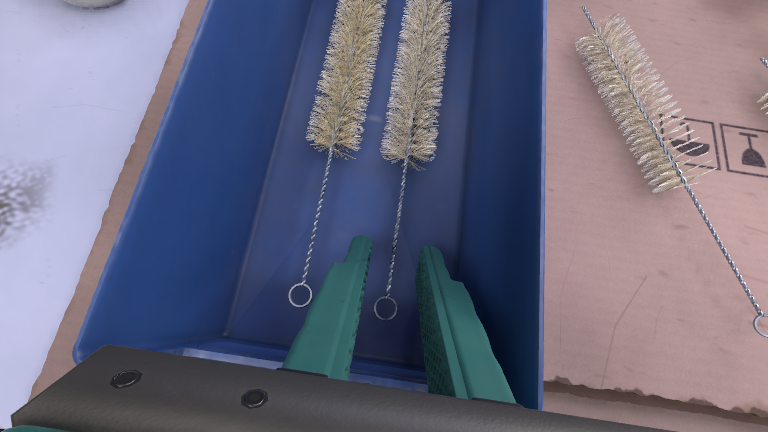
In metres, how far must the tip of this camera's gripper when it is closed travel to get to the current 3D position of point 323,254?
0.05

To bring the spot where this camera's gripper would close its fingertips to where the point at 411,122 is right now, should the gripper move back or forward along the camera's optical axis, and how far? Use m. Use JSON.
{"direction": "forward", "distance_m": 0.029}

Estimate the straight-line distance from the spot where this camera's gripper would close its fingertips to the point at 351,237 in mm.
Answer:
40

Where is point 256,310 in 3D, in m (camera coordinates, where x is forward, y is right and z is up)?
(0.217, -0.078, -0.058)

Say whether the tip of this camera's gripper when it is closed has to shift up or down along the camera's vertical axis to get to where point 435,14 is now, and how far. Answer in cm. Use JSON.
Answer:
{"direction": "up", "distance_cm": 18.2}

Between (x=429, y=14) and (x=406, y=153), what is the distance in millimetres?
114

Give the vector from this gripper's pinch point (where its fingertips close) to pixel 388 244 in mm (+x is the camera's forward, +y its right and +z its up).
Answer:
(27, -3, 7)

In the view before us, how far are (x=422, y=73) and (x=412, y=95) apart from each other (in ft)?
0.09

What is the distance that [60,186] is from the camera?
256 mm

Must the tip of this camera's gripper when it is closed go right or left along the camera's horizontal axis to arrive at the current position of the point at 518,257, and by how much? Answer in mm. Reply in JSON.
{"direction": "right", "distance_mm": 48}

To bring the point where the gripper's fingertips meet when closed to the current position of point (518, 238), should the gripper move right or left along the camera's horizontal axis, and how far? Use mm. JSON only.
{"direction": "right", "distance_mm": 50}

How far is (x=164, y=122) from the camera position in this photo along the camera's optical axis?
134 millimetres

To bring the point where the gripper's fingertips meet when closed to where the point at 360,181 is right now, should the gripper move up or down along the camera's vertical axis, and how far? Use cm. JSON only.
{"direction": "up", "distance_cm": 5.0}

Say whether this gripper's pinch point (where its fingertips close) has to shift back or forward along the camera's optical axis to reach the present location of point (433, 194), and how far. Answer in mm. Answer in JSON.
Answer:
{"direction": "forward", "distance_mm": 39}

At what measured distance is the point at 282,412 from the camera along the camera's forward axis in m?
0.06

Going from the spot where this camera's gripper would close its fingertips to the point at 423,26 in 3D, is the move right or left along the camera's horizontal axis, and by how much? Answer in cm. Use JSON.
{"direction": "right", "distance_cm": 2.4}

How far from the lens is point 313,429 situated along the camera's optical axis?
61mm

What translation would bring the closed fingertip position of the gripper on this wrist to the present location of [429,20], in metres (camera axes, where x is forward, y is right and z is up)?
(0.041, 0.026, 0.163)

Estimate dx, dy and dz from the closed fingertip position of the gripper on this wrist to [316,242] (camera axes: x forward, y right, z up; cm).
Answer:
(2.5, -5.0, 0.9)
